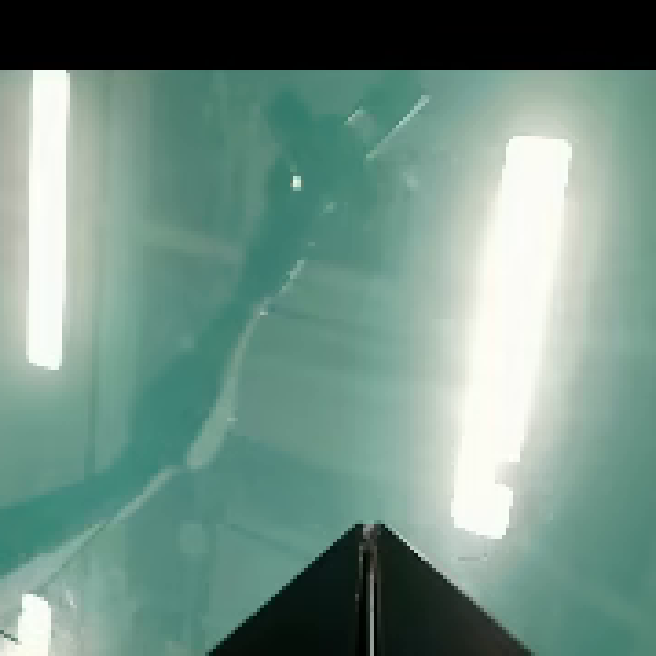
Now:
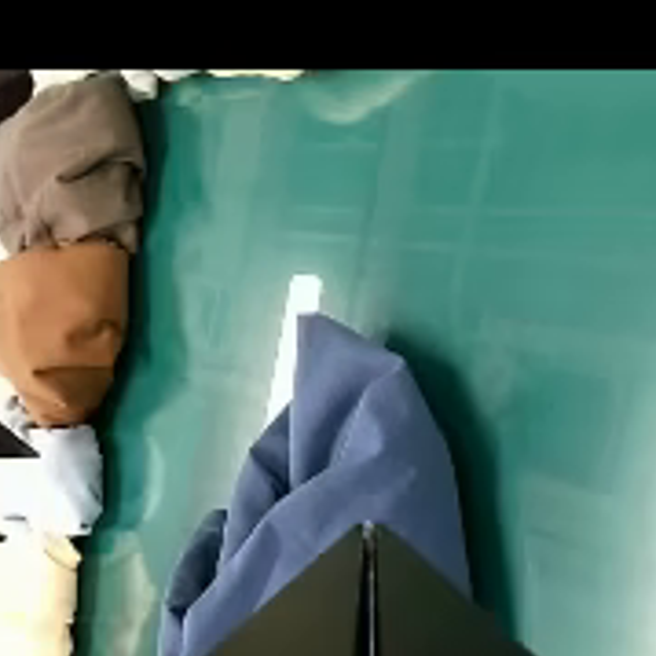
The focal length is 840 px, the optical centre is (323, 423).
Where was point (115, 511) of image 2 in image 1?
out of view
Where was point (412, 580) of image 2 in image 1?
on the gripper
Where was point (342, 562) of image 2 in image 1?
on the gripper
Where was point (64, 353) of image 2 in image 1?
out of view
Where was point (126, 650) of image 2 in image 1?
out of view
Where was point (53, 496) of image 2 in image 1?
out of view
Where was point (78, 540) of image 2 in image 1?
out of view
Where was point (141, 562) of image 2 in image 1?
out of view
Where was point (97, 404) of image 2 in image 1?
out of view
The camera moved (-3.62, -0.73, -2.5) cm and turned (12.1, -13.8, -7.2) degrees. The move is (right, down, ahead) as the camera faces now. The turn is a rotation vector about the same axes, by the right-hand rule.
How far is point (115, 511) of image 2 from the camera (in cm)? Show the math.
Same point in image 1: out of view, so can't triangulate
Depth by eye: about 76.3 cm
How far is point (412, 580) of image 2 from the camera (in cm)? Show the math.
Same point in image 1: it moves with the camera, so can't triangulate
Depth by eye: about 13.9 cm
